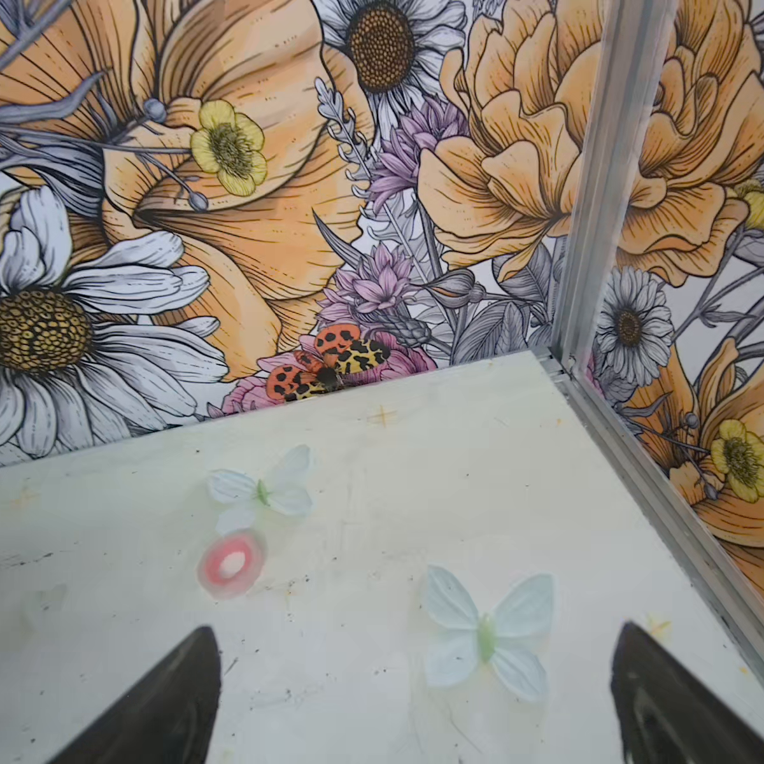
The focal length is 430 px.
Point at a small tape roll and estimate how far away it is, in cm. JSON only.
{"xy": [226, 584], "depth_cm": 35.6}
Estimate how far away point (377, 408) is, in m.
0.48
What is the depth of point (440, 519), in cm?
38.4
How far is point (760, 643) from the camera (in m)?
0.31
